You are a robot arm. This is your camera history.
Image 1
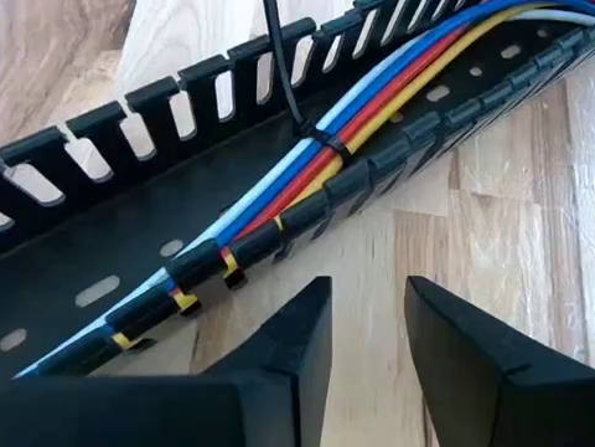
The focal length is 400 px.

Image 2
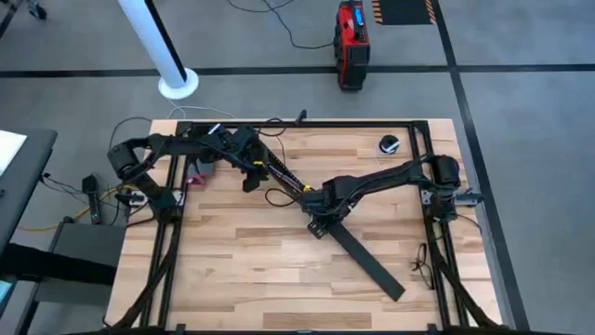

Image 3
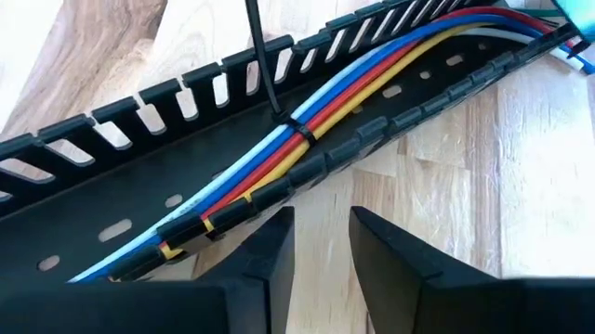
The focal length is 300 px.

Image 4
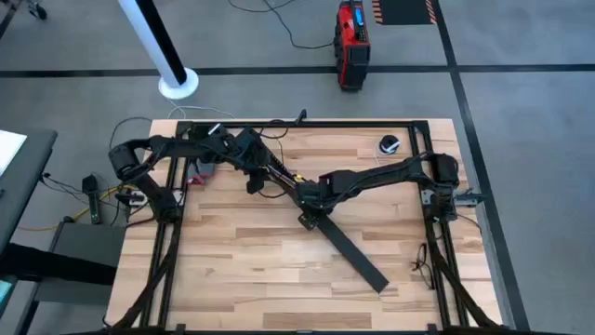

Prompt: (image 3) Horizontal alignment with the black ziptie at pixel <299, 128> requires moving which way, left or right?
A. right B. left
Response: B

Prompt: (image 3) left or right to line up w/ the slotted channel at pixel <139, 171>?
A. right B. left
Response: B

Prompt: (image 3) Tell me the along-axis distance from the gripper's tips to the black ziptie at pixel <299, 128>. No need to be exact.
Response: 1 inch

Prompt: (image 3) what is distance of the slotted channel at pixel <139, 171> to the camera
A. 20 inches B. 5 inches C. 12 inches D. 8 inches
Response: B

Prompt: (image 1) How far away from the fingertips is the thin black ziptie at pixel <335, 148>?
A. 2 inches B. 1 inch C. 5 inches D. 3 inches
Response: A

